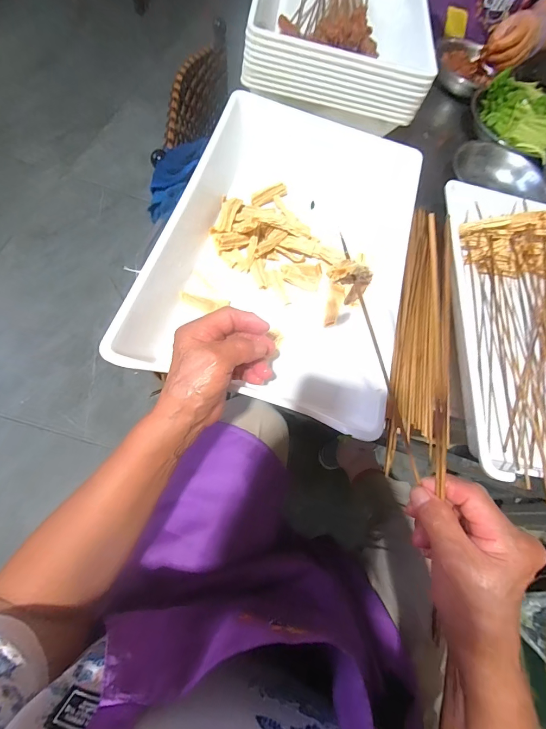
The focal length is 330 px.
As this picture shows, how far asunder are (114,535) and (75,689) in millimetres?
88

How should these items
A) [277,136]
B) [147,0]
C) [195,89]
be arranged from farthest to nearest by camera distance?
[147,0] > [195,89] > [277,136]

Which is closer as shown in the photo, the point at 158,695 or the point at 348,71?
the point at 158,695

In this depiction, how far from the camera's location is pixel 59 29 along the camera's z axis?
1398 millimetres

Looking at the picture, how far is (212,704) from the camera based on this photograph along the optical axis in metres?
0.205

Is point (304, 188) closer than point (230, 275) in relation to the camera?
No

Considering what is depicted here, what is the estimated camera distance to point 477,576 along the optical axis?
0.682 ft

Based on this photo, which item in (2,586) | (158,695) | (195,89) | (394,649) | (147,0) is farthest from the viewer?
(147,0)

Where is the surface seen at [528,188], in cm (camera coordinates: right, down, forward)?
(40.5, -28.0, 53.2)

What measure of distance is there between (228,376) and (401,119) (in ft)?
1.635

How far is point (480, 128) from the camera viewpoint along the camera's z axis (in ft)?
1.903

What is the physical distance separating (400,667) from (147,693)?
298mm

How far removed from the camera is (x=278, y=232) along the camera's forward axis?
0.417 m

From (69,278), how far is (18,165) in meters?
0.559

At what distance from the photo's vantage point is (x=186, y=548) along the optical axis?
35.4cm

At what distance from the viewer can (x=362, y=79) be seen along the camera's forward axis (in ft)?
1.574

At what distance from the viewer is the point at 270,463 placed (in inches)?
16.73

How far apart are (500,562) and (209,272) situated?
366 mm

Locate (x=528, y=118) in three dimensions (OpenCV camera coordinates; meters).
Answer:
(0.414, -0.398, 0.542)

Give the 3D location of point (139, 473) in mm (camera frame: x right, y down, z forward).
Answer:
(-104, 85, 260)

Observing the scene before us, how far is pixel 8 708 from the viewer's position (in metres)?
0.178

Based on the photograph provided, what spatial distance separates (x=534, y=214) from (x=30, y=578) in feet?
2.129

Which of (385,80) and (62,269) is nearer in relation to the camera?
(385,80)
